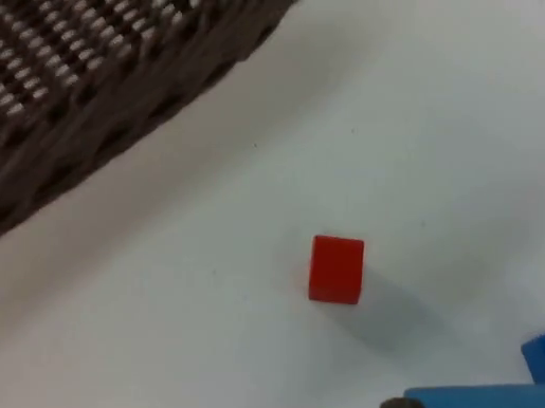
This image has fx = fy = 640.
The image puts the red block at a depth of 13.6 in.
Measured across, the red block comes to 1.1 in.
